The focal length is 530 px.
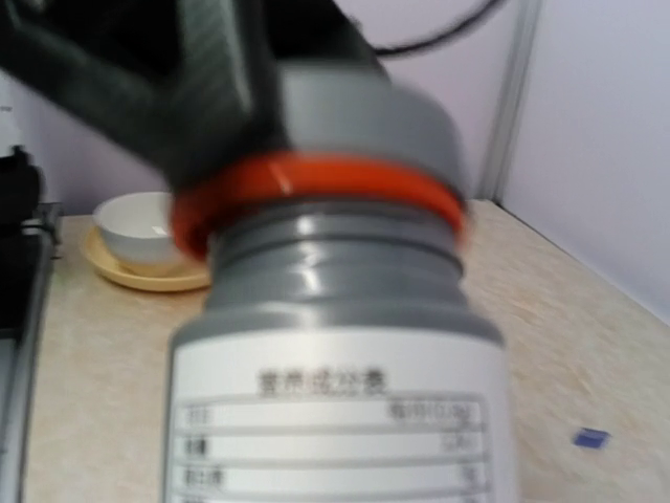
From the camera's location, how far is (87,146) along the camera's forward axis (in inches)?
27.60

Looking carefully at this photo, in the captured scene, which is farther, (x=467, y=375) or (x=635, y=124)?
(x=635, y=124)

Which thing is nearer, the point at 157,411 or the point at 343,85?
the point at 343,85

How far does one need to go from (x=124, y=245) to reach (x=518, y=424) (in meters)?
0.40

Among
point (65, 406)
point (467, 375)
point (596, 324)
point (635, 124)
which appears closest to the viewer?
point (467, 375)

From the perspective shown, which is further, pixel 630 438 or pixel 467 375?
pixel 630 438

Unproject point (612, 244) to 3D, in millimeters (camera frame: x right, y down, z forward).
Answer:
(418, -10, 733)

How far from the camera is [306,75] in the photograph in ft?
0.23

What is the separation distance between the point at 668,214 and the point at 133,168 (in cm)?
74.8

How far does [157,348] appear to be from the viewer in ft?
1.53

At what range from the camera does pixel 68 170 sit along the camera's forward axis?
0.71m

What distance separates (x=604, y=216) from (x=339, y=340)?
31.65 inches

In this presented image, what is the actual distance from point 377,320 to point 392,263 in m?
0.01

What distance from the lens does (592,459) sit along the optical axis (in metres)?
0.40

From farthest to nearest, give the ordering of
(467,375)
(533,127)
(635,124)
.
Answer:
1. (533,127)
2. (635,124)
3. (467,375)

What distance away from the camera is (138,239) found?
502 mm

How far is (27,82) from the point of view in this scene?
0.08 metres

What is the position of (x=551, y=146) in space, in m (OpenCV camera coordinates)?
(0.369, -0.176, 0.842)

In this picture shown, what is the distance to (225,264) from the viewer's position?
7.5 centimetres

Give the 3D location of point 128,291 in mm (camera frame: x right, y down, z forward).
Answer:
(-212, 42, 542)

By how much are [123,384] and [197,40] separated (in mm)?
407

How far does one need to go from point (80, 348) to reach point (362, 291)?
456 millimetres

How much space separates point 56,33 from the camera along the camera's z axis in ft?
0.29
